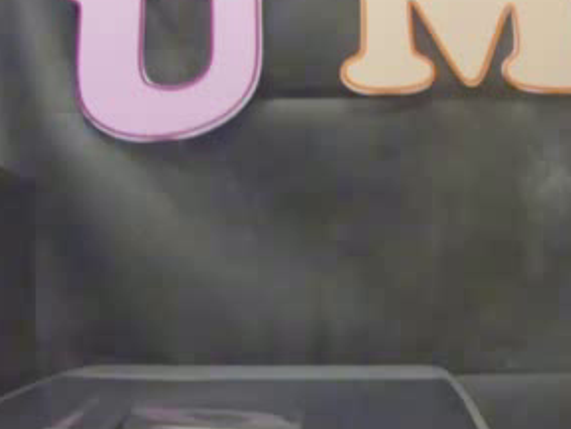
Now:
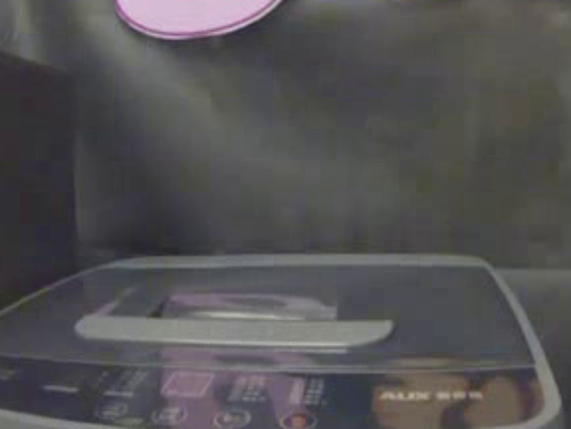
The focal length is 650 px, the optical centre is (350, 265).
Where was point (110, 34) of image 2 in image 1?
[74, 133]
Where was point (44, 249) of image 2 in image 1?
[5, 347]
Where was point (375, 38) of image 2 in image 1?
[338, 143]
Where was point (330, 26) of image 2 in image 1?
[293, 131]
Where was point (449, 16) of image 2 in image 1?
[411, 120]
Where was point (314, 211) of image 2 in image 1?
[276, 316]
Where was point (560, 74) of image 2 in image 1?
[523, 176]
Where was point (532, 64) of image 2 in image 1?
[495, 167]
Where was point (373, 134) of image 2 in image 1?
[335, 238]
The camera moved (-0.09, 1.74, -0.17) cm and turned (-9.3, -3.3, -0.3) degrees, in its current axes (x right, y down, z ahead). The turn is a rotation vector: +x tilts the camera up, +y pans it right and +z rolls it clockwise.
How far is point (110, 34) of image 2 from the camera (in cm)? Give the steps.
Match in image 1: (74, 133)
Lens distortion: too large to triangulate
Depth by eye ≈ 75.9 cm
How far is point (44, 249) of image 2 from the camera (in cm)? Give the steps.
Match in image 1: (5, 347)
Lens distortion: too large to triangulate
Depth by eye ≈ 53.7 cm
